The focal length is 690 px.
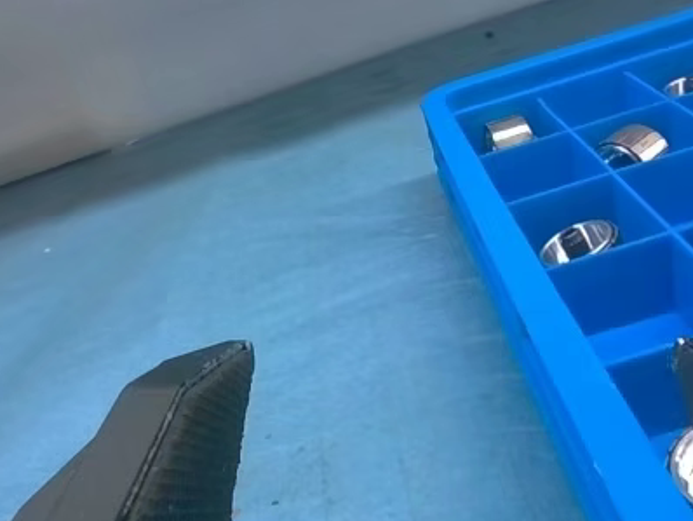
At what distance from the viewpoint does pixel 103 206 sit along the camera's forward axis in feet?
2.001

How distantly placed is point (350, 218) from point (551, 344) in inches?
9.97

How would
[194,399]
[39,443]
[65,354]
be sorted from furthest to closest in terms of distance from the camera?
[65,354], [39,443], [194,399]

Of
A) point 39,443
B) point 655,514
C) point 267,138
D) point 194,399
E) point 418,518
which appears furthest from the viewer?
point 267,138

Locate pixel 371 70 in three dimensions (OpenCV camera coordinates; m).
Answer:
(0.025, -0.188, 0.690)

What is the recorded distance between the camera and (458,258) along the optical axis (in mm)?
349

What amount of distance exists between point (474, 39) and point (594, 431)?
57.2cm

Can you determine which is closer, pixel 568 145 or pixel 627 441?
pixel 627 441

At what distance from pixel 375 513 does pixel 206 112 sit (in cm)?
55.6

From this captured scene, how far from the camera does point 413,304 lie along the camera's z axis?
0.329 m

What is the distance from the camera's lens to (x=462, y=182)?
29.3cm

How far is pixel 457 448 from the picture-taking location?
242 mm

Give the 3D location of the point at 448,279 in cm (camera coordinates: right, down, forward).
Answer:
(5.0, 0.9, 33.6)

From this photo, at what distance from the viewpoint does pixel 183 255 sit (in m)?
0.470

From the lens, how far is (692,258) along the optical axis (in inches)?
9.07

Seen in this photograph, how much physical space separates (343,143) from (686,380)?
1.532ft

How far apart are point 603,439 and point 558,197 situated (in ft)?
0.511

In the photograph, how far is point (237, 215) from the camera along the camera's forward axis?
49.5cm

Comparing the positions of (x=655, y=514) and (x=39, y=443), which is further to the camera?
(x=39, y=443)

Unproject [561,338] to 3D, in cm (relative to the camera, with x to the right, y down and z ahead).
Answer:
(6.1, 2.2, 19.1)

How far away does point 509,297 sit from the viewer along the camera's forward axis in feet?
0.735

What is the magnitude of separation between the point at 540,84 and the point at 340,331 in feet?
0.591

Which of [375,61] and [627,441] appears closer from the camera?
[627,441]
